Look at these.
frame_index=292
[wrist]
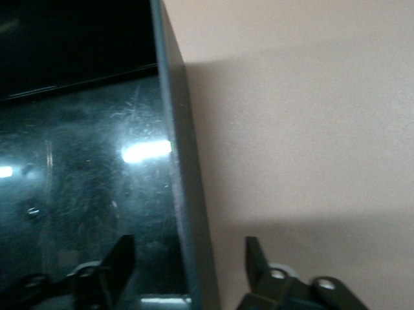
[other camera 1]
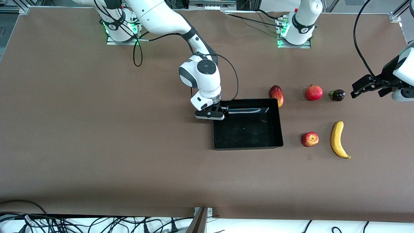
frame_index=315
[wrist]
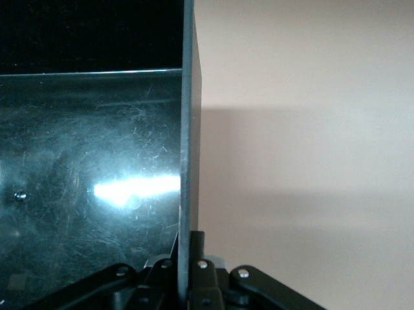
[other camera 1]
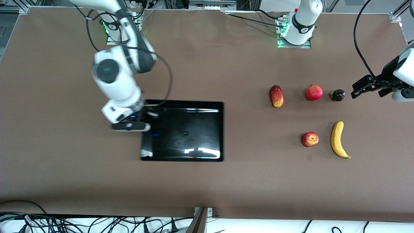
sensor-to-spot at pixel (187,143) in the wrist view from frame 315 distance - 11 cm.
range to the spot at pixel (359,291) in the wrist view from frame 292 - 18 cm.
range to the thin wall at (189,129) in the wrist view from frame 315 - 11 cm.
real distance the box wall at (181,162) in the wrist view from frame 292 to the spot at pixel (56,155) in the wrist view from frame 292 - 18 cm.
